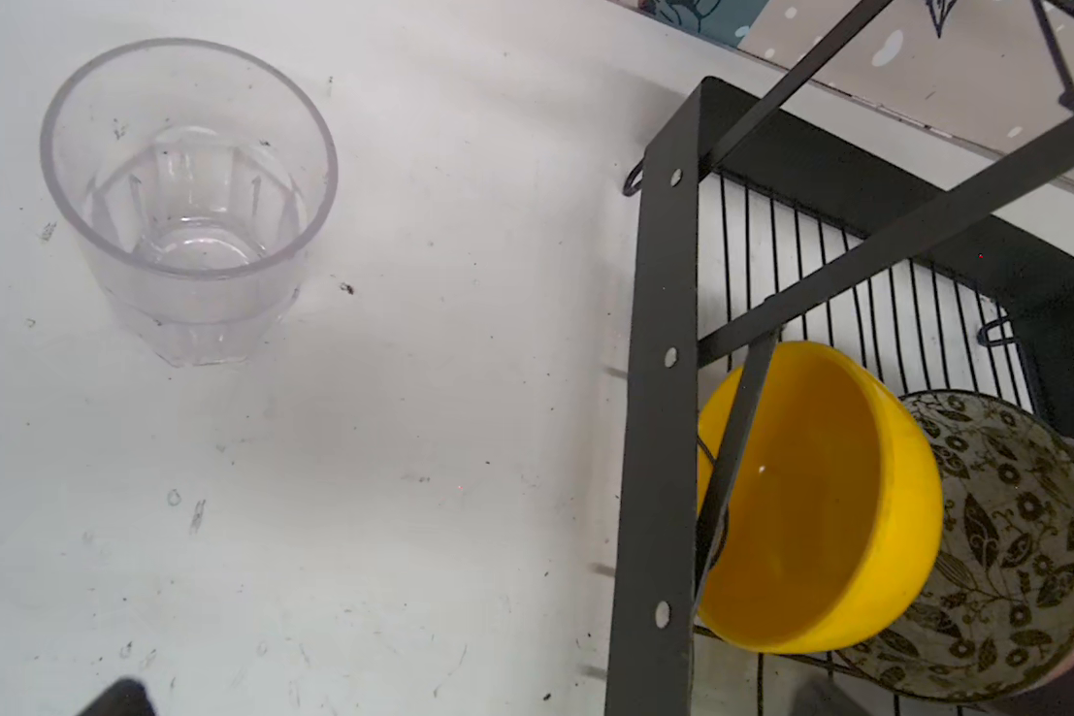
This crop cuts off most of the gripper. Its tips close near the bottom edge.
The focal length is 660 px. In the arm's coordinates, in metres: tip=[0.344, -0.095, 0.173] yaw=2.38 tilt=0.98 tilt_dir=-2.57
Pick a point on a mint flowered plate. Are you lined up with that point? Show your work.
Mint flowered plate: pixel (1004, 620)
Going straight down, the gripper lands at: (304, 704)
Error right in the image ≈ 0.272 m
Error up in the image ≈ 0.027 m
Image right, in the arm's axes = (cos(yaw), sin(yaw)) = (cos(2.38), sin(2.38)) = (-0.724, 0.690)
Image up, in the arm's axes = (-sin(yaw), cos(yaw)) = (-0.690, -0.724)
Move = error right · image right + error up · image up = 0.272 · (-0.724, 0.690) + 0.027 · (-0.690, -0.724) = (-0.216, 0.168) m
Target = tip + move = (0.344, -0.095) + (-0.216, 0.168) = (0.128, 0.073) m
Length of the move = √((-0.216)² + 0.168²) = 0.274 m
Lined up (within 0.02 m)? 0.274 ≥ 0.02, so no
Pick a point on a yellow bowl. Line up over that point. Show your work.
Yellow bowl: pixel (835, 499)
Going straight down, the gripper lands at: (304, 704)
Error right in the image ≈ 0.184 m
Error up in the image ≈ 0.065 m
Image right, in the arm's axes = (cos(yaw), sin(yaw)) = (cos(2.38), sin(2.38)) = (-0.724, 0.690)
Image up, in the arm's axes = (-sin(yaw), cos(yaw)) = (-0.690, -0.724)
Move = error right · image right + error up · image up = 0.184 · (-0.724, 0.690) + 0.065 · (-0.690, -0.724) = (-0.178, 0.080) m
Target = tip + move = (0.344, -0.095) + (-0.178, 0.080) = (0.166, -0.015) m
Length of the move = √((-0.178)² + 0.080²) = 0.195 m
Already lined up (within 0.02 m)? 0.195 ≥ 0.02, so no
